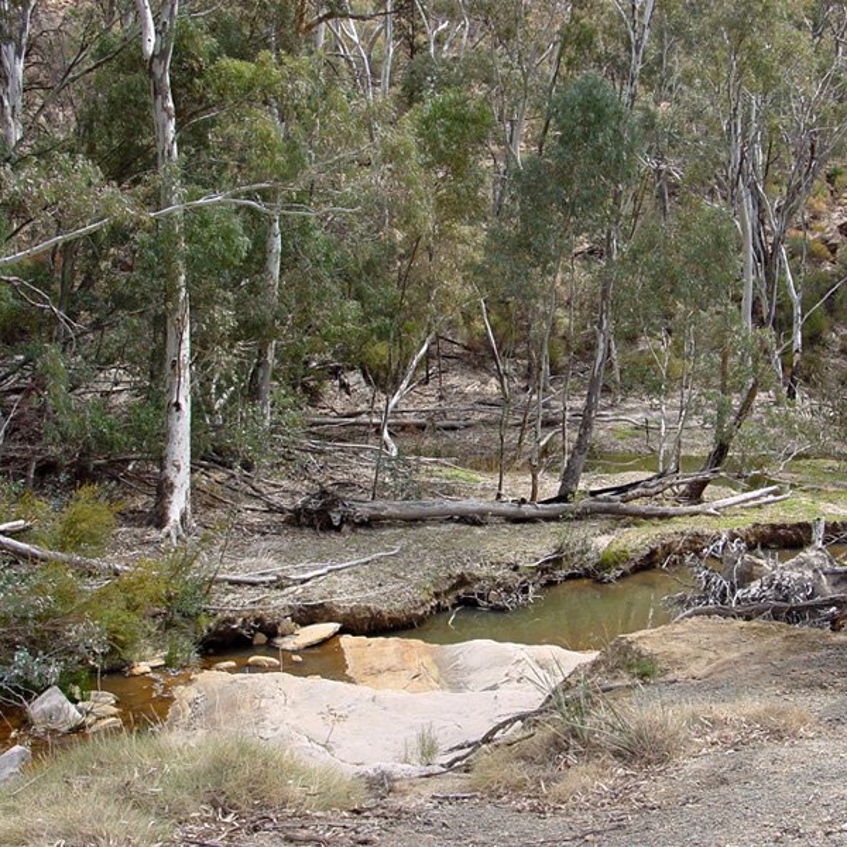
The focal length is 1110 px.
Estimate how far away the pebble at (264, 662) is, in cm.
1103.1
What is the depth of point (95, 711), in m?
9.49
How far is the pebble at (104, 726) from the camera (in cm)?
907.8
